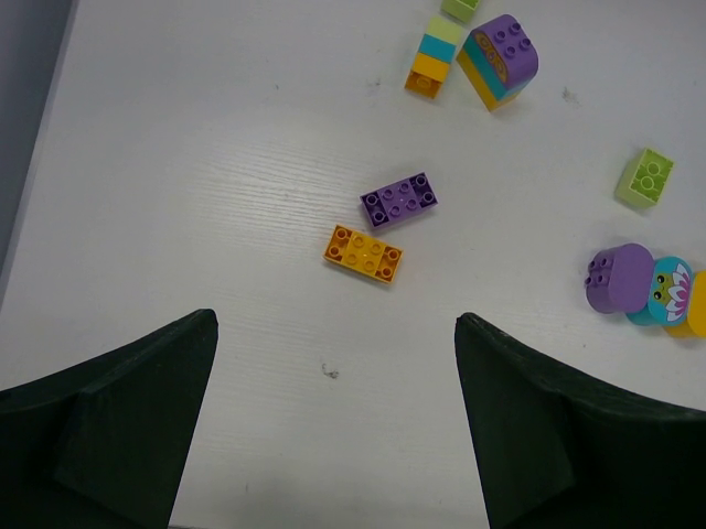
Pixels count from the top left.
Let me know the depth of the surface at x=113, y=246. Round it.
About 15 inches from the camera.
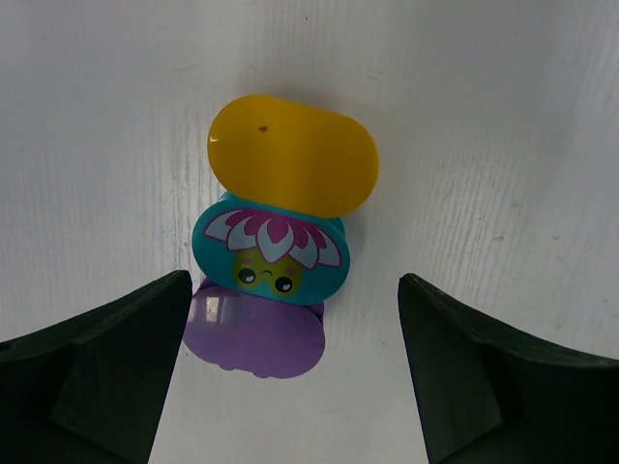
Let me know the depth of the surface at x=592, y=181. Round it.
About 7 inches from the camera.
